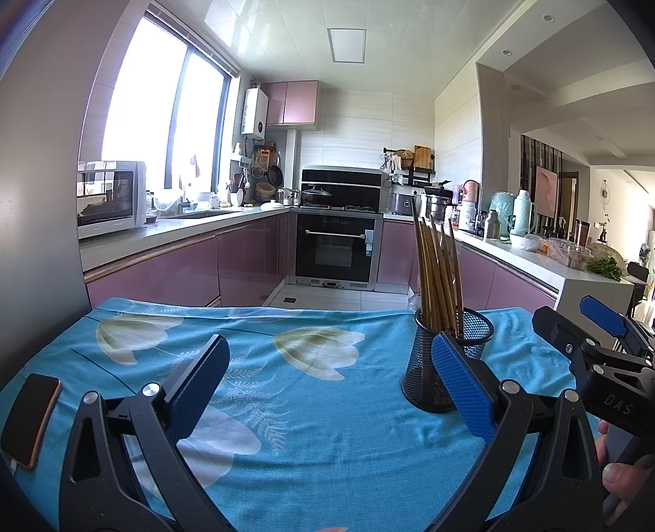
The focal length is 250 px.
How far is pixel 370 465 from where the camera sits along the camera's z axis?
16.4 cm

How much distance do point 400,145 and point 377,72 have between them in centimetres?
93.9

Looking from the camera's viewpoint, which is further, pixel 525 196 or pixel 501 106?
pixel 501 106

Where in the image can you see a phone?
(30, 421)

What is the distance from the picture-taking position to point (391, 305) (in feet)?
7.411

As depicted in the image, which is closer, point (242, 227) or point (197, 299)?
point (197, 299)

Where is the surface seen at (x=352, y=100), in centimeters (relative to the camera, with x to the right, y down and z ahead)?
(27.0, -196.6, 256.3)

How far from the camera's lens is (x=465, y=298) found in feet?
3.985

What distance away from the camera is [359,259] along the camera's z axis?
2.493m

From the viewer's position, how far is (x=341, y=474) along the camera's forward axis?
0.155 metres

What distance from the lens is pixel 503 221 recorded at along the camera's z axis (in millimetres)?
1386

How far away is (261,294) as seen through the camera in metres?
1.876

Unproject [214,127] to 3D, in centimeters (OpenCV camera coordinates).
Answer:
(-111.7, -132.8, 199.5)

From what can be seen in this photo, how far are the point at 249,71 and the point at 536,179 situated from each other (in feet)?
13.121

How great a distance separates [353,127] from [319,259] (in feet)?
5.308

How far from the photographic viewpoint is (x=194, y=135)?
170.9 cm

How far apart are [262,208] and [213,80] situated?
1.390 metres

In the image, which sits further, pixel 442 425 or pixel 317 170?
pixel 317 170
